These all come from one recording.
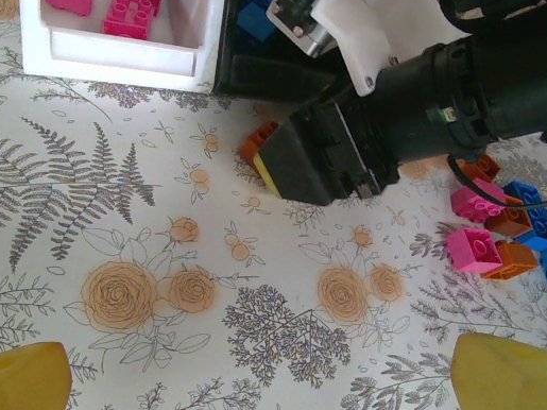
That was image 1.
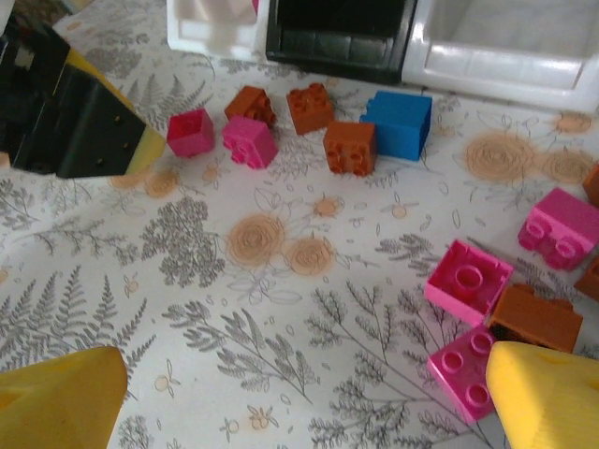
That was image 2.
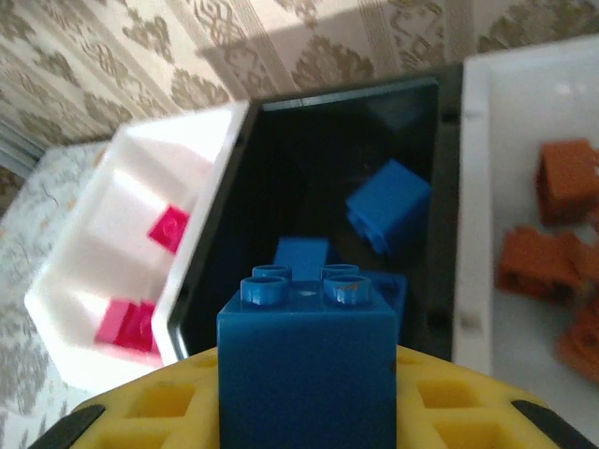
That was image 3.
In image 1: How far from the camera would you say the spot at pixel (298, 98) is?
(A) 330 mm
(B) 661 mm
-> (A)
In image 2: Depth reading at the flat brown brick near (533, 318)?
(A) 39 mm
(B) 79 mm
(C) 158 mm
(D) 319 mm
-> (C)
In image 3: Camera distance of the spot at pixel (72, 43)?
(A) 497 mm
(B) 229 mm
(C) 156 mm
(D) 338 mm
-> (D)
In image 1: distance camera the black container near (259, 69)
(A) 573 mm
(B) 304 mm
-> (B)
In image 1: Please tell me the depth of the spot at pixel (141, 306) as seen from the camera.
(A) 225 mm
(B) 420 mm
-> (A)
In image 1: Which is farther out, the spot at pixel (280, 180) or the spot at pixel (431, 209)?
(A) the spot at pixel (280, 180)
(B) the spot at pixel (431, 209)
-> (B)
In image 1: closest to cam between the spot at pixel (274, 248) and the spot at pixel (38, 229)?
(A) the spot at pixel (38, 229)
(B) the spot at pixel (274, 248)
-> (A)
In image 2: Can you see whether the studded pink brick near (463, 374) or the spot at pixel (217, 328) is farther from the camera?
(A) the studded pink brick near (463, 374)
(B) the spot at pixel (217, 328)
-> (B)
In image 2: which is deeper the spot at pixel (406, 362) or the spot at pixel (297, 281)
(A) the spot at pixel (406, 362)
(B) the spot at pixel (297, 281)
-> (B)
